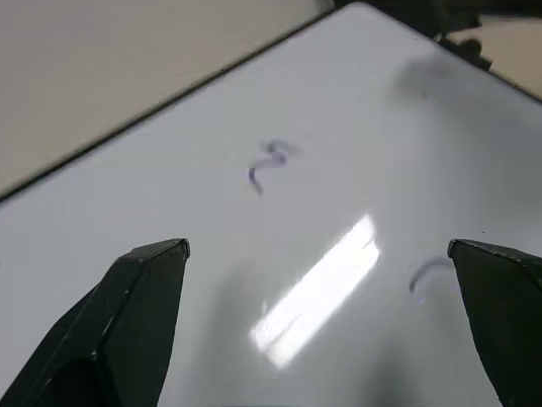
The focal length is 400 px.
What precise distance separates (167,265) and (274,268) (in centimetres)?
7.3

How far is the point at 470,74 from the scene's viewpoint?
21.9 centimetres

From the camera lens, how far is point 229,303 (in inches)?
5.80

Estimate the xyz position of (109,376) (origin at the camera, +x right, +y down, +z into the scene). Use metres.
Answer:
(-0.025, 0.027, 0.061)

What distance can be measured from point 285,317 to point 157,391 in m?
0.072

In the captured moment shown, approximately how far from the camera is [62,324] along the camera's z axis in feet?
0.213

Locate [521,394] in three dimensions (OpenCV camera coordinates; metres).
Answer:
(0.047, 0.036, 0.071)

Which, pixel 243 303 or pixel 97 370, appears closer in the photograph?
pixel 97 370

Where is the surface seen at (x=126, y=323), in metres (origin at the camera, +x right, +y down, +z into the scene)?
(-0.024, 0.020, 0.067)

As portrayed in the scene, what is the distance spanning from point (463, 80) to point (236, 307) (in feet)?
0.570

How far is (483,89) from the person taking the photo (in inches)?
8.34

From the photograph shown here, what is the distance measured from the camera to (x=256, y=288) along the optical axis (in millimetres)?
151

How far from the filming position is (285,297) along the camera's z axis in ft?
0.487

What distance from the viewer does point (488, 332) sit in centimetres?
8.3

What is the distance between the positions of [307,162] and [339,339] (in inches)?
3.29

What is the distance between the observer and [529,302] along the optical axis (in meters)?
0.070

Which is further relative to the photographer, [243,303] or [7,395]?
[243,303]

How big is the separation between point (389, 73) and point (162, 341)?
7.63 inches

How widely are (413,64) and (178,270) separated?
190 millimetres

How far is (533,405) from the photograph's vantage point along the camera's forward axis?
0.068 m
